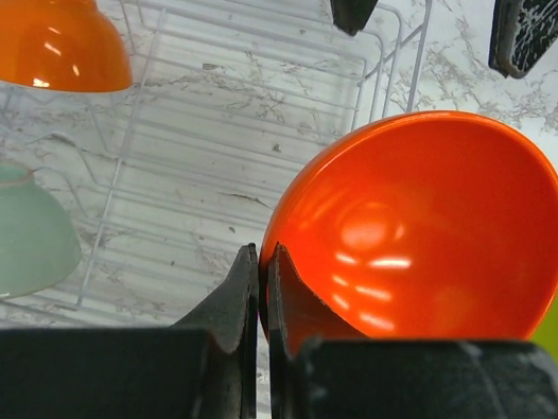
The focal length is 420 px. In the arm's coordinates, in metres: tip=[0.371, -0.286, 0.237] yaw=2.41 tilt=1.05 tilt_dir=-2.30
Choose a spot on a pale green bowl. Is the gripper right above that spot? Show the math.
Pale green bowl: pixel (1, 239)
Spot straight below the gripper: (267, 265)
Gap right in the picture: about -0.164 m
Gap up in the picture: about 0.014 m
Picture right, in the arm's axes = (cos(yaw), sin(yaw)) = (cos(2.41), sin(2.41)) = (-0.744, 0.668)
Picture up, in the arm's axes = (-sin(yaw), cos(yaw)) = (-0.668, -0.744)
Move = gap right * picture right + gap up * picture up = -0.164 * (-0.744, 0.668) + 0.014 * (-0.668, -0.744) = (0.113, -0.120) m
Target = tip + move = (0.371, -0.286) + (0.113, -0.120) = (0.484, -0.406) m
Distance to move = sqrt(0.113^2 + (-0.120)^2) = 0.165 m
Lined up (within 0.02 m)? 0.165 >= 0.02, so no
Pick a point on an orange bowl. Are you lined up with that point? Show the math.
Orange bowl: pixel (425, 225)
Spot straight below the gripper: (267, 265)
Gap right in the picture: about 0.067 m
Gap up in the picture: about 0.013 m
Picture right, in the arm's axes = (cos(yaw), sin(yaw)) = (cos(2.41), sin(2.41)) = (-0.744, 0.668)
Picture up, in the arm's axes = (-sin(yaw), cos(yaw)) = (-0.668, -0.744)
Move = gap right * picture right + gap up * picture up = 0.067 * (-0.744, 0.668) + 0.013 * (-0.668, -0.744) = (-0.059, 0.035) m
Target = tip + move = (0.371, -0.286) + (-0.059, 0.035) = (0.312, -0.251) m
Distance to move = sqrt((-0.059)^2 + 0.035^2) = 0.069 m
Lined up (within 0.02 m)? 0.069 >= 0.02, so no
